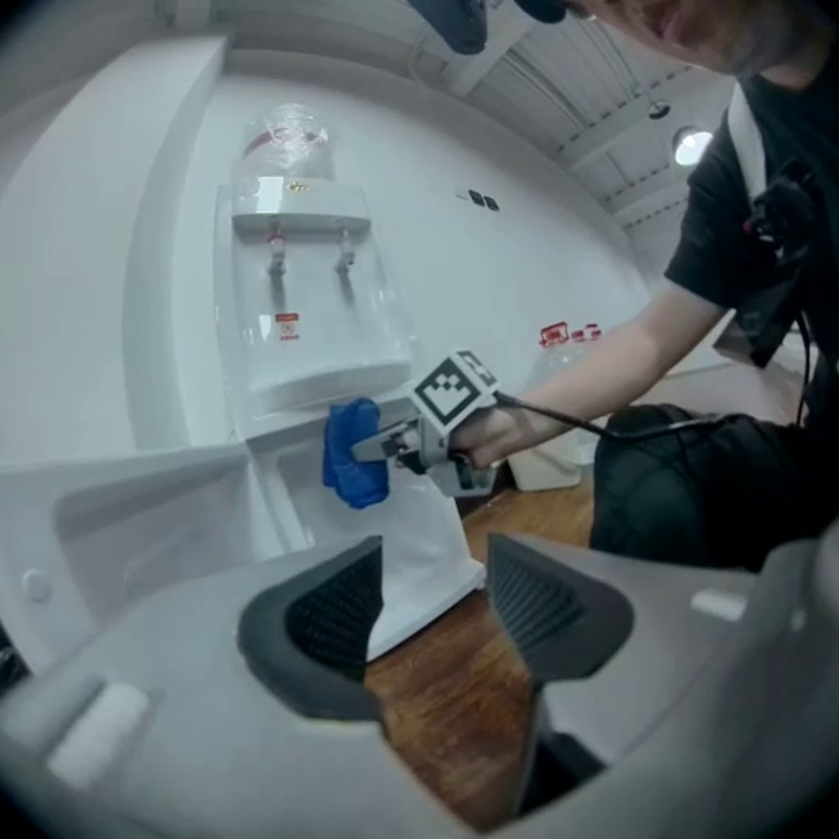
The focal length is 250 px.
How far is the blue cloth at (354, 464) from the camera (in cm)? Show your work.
Real span ~ 14.4 cm
Opposite edges: (350, 403), (358, 509)
Span in pixels = sqrt((358 - 350)**2 + (509 - 403)**2) = 106 px
Distance = focal length * real span / span in pixels = 250 * 14.4 / 106 = 34.0 cm
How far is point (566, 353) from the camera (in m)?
0.88
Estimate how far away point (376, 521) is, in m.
0.43
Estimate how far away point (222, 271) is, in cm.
25.9
